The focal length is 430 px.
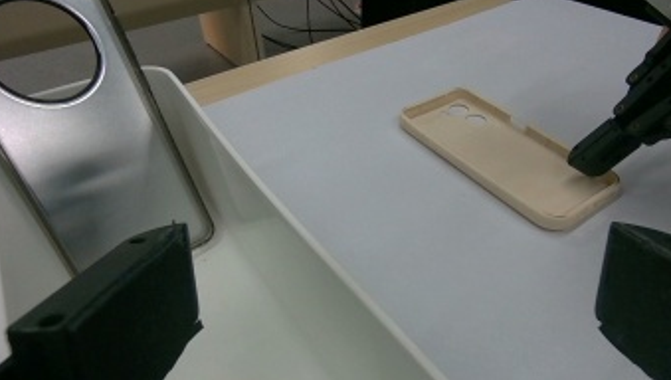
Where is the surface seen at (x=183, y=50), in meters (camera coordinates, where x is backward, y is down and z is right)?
(-2.158, -0.676, -0.735)

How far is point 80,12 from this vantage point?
0.777ft

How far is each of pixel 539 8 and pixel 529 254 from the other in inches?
18.00

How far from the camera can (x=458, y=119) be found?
375 mm

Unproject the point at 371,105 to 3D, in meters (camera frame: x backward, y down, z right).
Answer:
(-0.401, -0.078, 0.034)

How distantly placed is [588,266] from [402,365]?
18.5 cm

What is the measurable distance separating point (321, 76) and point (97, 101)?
0.816ft

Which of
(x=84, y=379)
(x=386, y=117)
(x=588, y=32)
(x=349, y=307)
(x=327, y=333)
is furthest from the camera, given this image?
(x=588, y=32)

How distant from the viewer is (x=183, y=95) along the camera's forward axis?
0.782 feet

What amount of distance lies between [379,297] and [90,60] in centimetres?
234.2

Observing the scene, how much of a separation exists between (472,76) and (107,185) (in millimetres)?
348

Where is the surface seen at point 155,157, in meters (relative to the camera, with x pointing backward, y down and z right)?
(-0.257, -0.019, -0.104)

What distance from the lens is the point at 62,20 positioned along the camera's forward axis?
1420 mm

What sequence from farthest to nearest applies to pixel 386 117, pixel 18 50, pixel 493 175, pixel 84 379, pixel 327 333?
pixel 18 50, pixel 386 117, pixel 493 175, pixel 327 333, pixel 84 379

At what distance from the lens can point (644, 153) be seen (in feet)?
1.089

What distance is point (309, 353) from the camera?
0.699 ft

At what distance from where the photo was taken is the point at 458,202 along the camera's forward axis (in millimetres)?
297

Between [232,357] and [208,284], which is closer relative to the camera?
[232,357]

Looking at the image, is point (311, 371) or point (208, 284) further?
point (208, 284)

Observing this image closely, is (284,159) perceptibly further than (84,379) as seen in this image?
Yes

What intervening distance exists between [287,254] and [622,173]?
27.9cm

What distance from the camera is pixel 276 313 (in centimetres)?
23.3

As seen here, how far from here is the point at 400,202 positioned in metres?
0.300
